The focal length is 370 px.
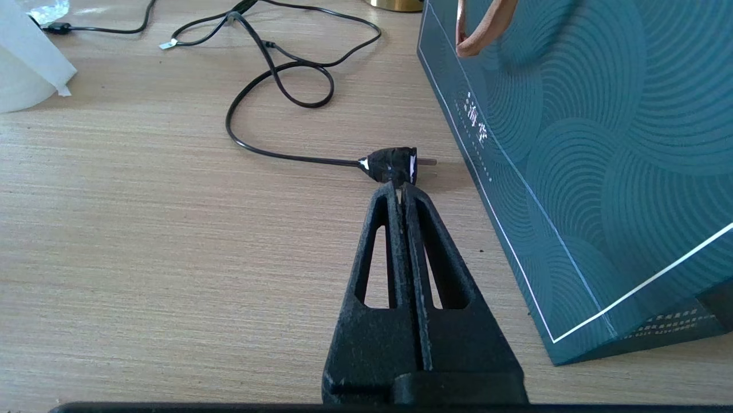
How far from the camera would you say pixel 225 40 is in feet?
1.30

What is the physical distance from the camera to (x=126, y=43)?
15.40 inches

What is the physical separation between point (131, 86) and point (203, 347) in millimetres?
273

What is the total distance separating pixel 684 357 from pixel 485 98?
0.20m

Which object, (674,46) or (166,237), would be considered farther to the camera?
(166,237)

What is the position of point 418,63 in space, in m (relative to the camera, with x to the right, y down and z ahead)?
(0.052, -0.147, 0.377)

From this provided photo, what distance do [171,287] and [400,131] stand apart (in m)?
0.21

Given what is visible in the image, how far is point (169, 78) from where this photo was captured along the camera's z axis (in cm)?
35.8

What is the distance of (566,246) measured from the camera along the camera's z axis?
19.0 cm

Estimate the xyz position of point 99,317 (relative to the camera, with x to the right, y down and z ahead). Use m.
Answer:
(-0.163, 0.067, 0.222)

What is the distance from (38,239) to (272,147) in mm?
174

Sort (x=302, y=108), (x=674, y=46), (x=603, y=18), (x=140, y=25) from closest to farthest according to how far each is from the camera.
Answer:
(x=674, y=46) < (x=603, y=18) < (x=302, y=108) < (x=140, y=25)

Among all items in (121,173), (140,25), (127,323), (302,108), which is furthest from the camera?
(140,25)

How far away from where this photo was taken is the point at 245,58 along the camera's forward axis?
1.241 feet

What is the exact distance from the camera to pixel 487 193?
27.3 cm

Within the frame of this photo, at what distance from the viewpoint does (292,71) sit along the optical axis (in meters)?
0.37

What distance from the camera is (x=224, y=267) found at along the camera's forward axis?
0.24m

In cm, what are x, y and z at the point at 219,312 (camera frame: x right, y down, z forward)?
(-9.2, 6.4, 22.6)

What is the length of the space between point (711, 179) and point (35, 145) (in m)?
0.43

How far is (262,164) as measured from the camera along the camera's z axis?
297mm

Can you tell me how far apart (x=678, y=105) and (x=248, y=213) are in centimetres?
24.4

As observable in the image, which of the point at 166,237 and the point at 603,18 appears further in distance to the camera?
the point at 166,237
